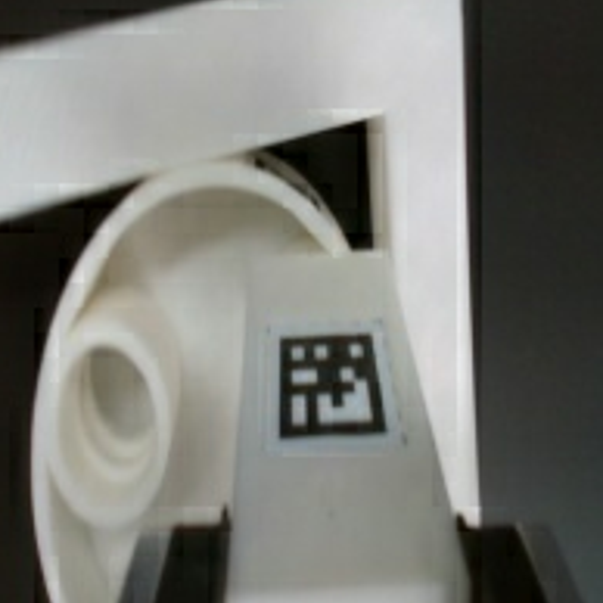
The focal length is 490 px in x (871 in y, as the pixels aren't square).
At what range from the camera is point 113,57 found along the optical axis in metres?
0.118

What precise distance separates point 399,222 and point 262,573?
0.075 meters

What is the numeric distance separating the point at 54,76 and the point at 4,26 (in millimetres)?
39

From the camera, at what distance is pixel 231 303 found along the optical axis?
0.151 meters

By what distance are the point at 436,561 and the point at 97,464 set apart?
0.361 ft

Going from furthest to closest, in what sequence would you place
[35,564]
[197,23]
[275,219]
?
[35,564] → [275,219] → [197,23]

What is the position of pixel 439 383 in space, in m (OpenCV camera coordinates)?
(0.038, 0.013, 0.135)

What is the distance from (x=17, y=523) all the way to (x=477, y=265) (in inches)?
6.29

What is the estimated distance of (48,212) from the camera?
15.1 cm

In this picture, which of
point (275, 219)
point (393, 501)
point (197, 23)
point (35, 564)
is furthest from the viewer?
point (35, 564)

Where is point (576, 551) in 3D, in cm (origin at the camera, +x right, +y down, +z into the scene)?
(10.2, 5.2, 18.0)

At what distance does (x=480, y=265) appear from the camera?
0.530 ft

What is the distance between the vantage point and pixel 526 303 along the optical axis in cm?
16.4

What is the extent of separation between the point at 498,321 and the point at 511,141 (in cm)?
3.4

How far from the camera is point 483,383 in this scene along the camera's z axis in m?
0.168

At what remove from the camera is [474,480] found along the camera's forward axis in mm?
140

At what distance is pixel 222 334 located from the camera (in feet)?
0.499

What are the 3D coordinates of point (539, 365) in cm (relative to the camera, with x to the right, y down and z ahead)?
(8.2, 1.2, 16.8)

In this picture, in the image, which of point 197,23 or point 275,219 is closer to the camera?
point 197,23

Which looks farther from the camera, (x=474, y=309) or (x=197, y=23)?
(x=474, y=309)

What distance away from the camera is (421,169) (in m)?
0.126

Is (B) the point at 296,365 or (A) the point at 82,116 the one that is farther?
(A) the point at 82,116
